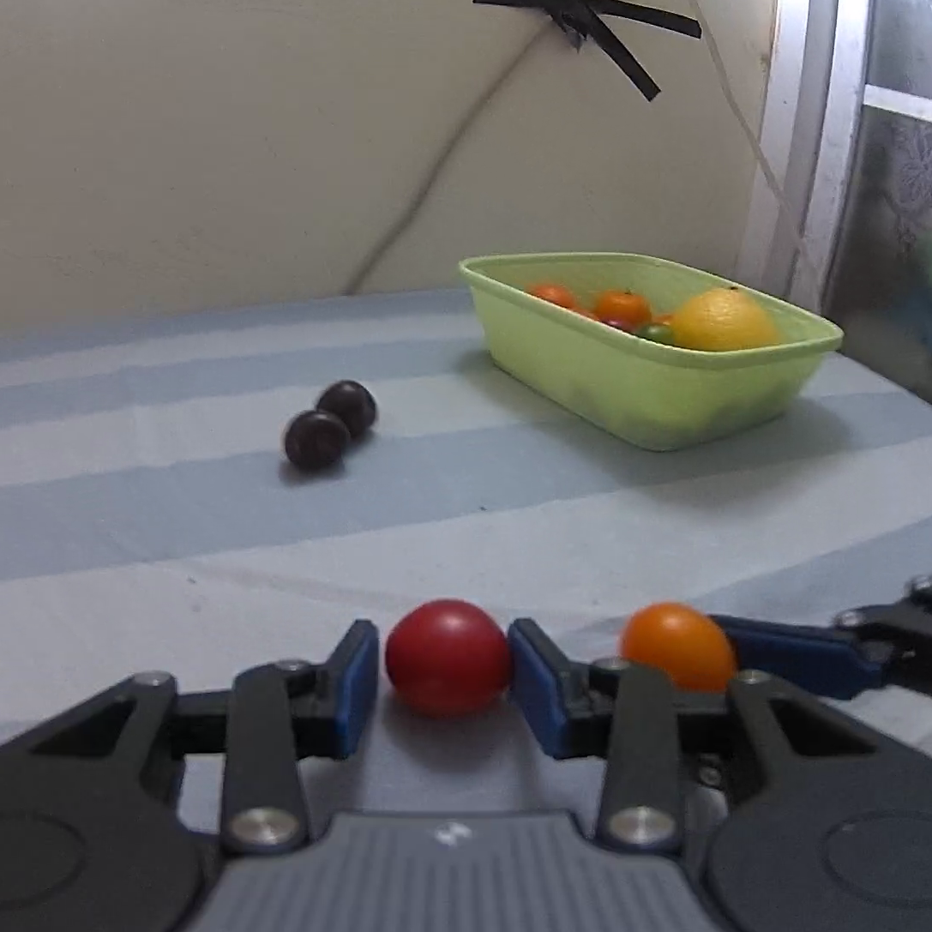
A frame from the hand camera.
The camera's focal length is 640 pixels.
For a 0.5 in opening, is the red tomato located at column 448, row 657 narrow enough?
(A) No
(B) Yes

A

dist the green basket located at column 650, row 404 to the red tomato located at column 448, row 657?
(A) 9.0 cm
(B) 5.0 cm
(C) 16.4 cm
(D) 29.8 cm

C

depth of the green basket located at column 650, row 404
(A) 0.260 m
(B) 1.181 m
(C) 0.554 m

A

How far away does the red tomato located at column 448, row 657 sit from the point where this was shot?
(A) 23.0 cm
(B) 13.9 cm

B

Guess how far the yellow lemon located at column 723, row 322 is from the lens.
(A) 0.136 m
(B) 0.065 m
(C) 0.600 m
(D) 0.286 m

D

